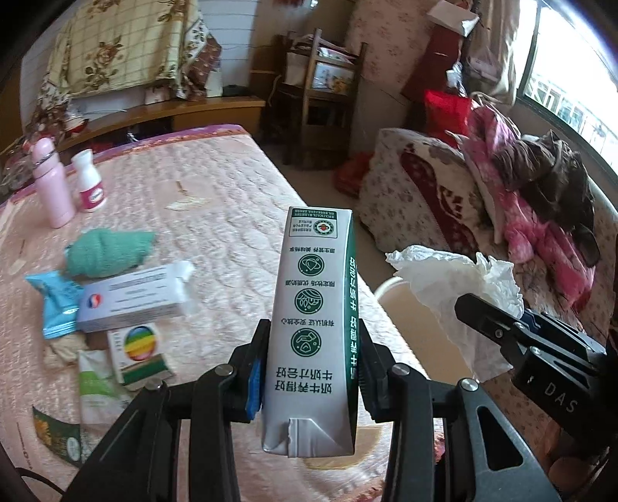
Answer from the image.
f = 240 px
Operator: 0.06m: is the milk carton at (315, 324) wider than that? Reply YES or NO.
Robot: NO
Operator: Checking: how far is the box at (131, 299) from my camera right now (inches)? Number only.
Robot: 6.4
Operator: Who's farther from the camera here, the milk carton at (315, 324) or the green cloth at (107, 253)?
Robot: green cloth
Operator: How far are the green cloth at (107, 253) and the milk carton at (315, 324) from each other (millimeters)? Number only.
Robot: 256
